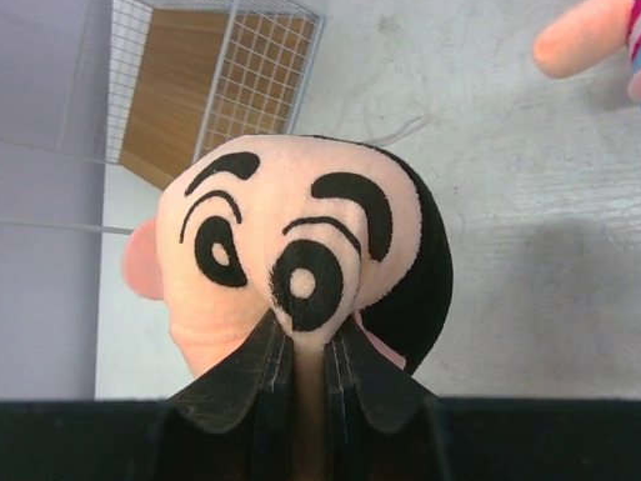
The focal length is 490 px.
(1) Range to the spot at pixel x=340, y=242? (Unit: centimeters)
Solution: 11
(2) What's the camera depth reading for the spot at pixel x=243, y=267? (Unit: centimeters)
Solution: 13
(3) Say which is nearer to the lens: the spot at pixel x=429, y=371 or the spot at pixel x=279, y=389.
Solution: spot at pixel x=279, y=389
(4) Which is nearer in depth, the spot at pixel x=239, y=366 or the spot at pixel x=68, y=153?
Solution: spot at pixel x=239, y=366
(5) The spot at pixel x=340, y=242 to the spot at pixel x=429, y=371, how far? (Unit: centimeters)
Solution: 22
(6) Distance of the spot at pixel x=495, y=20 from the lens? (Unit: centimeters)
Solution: 29
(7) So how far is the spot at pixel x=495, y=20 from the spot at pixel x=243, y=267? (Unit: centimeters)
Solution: 25
